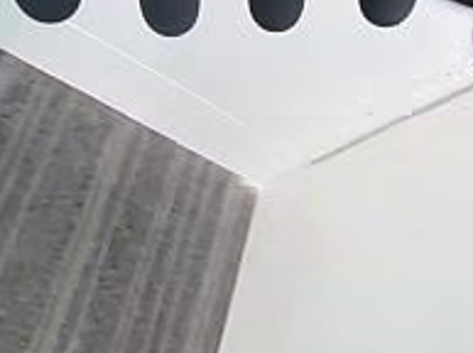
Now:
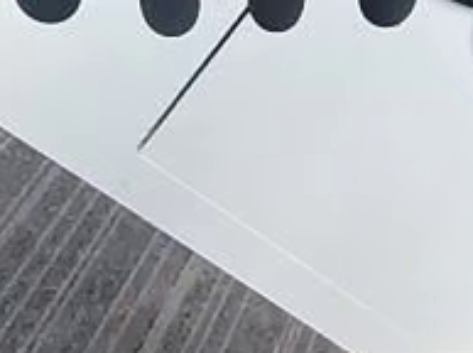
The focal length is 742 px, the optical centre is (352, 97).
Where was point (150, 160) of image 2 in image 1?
out of view
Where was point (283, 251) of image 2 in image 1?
[103, 42]
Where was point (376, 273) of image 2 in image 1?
[199, 54]
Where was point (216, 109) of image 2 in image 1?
out of view
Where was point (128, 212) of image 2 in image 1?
out of view
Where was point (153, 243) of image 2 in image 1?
out of view
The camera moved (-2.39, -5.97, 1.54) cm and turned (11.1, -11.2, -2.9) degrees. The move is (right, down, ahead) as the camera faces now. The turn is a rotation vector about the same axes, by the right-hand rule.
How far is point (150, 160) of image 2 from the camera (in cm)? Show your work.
Same point in image 1: out of view, so can't triangulate
Depth by eye ≈ 58.5 cm
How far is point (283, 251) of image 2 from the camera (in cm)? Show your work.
Same point in image 1: (103, 42)
Lens distortion: small
Without the rotation = (103, 42) rotated by (-11.1, 11.2, 2.9) degrees = (255, 177)
Parallax in y = 177 - 251 = -74 px
Pixels from centre = 177 - 97 = 80 px
Depth = (focal length · move down - pixels from centre · move ahead) / parallax = (742 · (-5.97) - 80 · 1.54) / (-74) = (-4429.74 - 123.2) / (-74) = -4552.94 / (-74) = 61.5 cm
